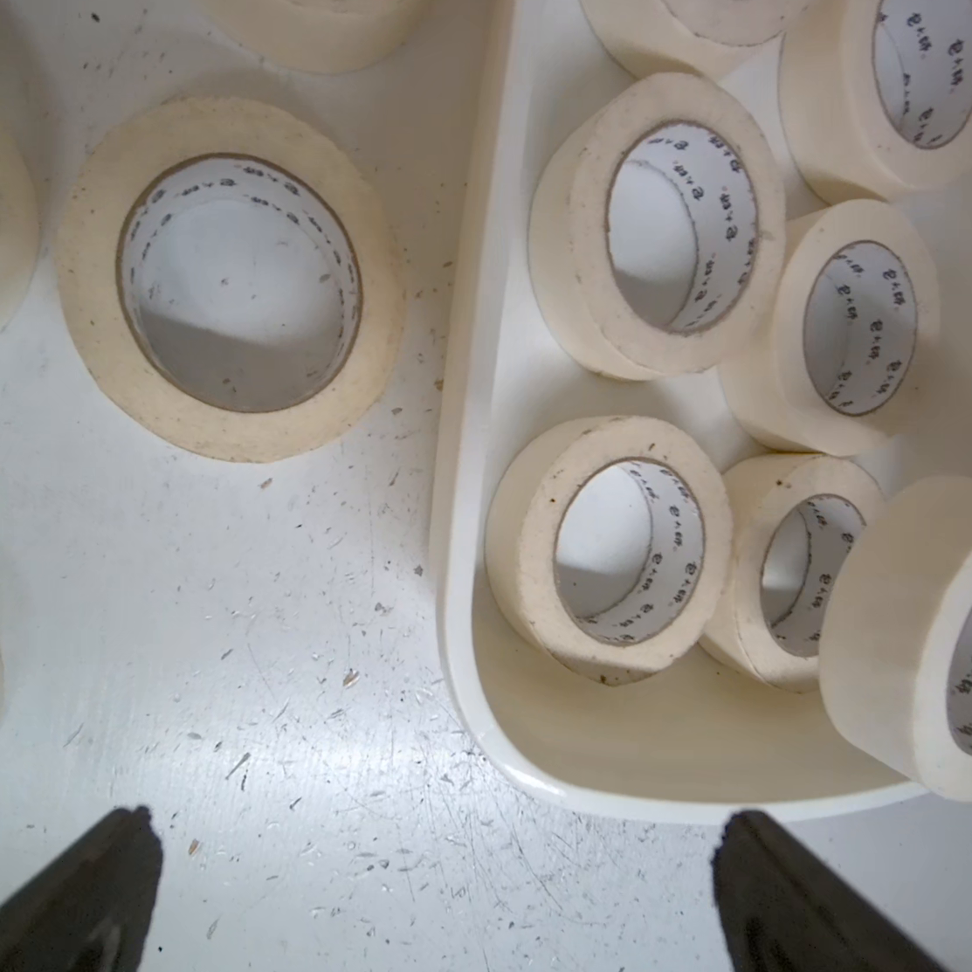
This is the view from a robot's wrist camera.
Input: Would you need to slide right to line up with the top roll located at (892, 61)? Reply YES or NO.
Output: YES.
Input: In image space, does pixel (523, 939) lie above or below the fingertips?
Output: Pixel (523, 939) appears below the fingertips in the photo.
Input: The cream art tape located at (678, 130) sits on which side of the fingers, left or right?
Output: Right.
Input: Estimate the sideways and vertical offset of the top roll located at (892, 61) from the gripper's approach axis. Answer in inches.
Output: Go 9.6 in to the right and 5.8 in up.
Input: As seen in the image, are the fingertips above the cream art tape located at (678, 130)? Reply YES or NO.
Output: NO.
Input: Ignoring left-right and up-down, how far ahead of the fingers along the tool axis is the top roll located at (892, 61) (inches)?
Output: Approximately 12.6 in.
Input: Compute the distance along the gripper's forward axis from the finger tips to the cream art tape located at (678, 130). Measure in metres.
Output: Looks like 0.229 m.
